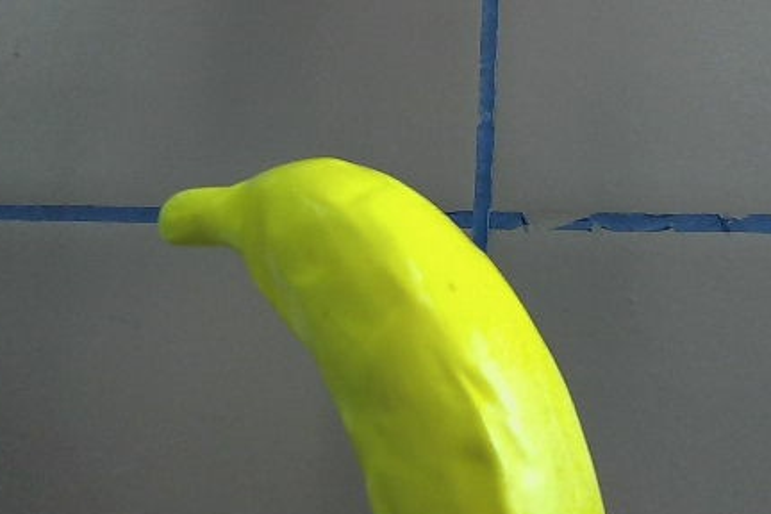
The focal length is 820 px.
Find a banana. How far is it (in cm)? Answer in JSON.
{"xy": [443, 381], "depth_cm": 12.8}
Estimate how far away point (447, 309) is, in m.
0.132
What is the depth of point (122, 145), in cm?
51.7
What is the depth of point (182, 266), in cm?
48.3
